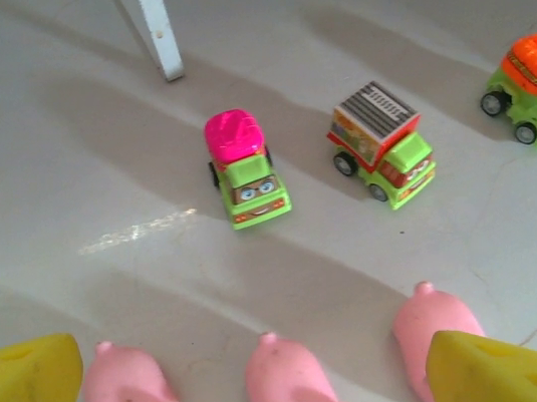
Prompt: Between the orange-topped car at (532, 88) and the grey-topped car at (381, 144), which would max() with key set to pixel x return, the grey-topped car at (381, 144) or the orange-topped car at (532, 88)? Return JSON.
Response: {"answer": "the orange-topped car"}

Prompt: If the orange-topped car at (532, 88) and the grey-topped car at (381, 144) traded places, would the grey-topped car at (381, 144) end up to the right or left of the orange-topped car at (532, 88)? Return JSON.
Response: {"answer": "right"}

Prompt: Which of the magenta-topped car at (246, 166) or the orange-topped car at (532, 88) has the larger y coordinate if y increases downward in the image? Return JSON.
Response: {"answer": "the magenta-topped car"}

